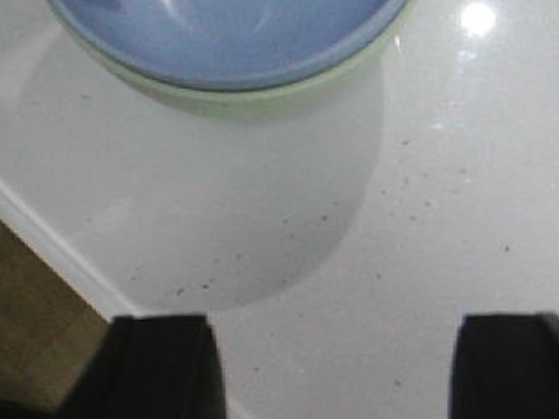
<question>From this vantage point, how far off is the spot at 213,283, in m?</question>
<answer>0.306</answer>
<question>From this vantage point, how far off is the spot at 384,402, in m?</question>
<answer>0.287</answer>
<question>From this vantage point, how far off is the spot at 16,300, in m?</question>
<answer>1.053</answer>
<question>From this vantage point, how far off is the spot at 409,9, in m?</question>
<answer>0.270</answer>
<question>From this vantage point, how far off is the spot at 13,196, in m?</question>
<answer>0.324</answer>
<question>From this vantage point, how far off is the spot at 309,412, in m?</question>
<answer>0.288</answer>
